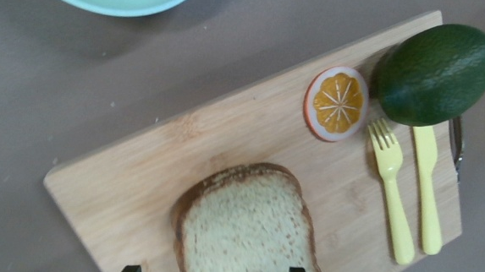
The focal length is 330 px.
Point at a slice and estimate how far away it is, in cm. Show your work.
Pixel: (245, 244)
Edges: (180, 271), (313, 230)
Apparent size = √((313 - 180)² + (271 - 230)²) = 139 px
Actual size ≈ 10.9 cm
Distance = focal length · actual size / apparent size = 330 · 10.9 / 139 = 25.9 cm
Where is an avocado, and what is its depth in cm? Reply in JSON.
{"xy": [436, 73], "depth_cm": 21.6}
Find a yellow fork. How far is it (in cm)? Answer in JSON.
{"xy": [394, 193], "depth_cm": 29.9}
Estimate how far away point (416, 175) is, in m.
0.307
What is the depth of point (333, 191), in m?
0.283
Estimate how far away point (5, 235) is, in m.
0.221
